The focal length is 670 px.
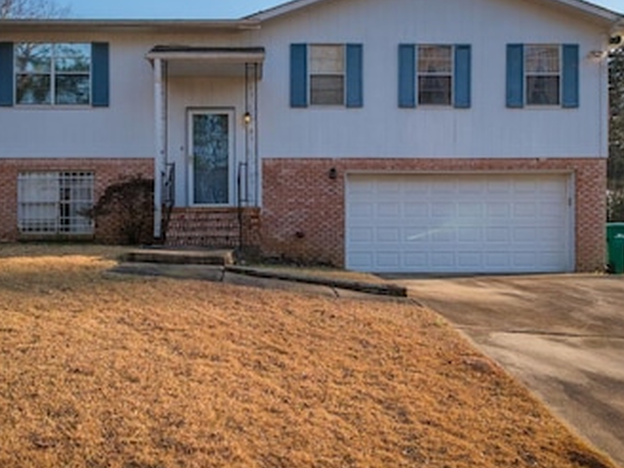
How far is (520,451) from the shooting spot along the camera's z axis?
408cm

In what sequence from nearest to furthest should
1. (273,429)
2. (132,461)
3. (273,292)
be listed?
(132,461) < (273,429) < (273,292)

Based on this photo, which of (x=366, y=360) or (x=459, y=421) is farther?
(x=366, y=360)

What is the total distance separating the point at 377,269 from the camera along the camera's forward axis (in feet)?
48.5

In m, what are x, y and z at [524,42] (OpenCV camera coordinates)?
(4.59, -4.14, 15.13)

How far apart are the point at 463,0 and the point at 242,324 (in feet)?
36.9

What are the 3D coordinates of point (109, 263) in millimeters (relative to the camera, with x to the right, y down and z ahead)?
(-2790, 411, 9015)

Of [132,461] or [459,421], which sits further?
[459,421]

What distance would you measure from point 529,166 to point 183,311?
10.7m

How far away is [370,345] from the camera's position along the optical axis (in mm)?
6185

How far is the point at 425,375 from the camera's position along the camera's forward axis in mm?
5450

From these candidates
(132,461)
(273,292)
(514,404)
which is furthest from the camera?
(273,292)

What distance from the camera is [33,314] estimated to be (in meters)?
5.67

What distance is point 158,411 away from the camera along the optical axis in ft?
12.9

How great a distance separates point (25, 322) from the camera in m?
5.40

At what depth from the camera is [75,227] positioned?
1440 cm

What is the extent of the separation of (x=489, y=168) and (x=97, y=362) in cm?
1179

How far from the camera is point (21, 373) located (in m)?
4.23

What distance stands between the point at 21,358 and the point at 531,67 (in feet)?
44.1

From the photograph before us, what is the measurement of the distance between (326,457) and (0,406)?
6.22 feet

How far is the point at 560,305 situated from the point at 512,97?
6552 millimetres

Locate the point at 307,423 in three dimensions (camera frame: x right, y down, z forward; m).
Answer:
(-0.03, 1.18, 4.11)

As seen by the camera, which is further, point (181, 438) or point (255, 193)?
point (255, 193)
